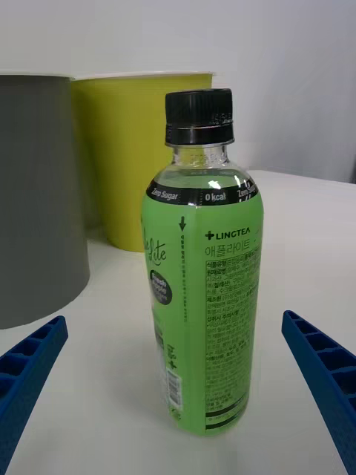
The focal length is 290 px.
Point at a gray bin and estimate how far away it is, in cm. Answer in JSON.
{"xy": [38, 201], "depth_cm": 26.2}
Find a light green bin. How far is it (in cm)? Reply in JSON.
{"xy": [142, 156], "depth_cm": 36.1}
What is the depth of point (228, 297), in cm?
14.4
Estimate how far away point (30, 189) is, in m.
0.25
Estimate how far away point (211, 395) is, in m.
0.17
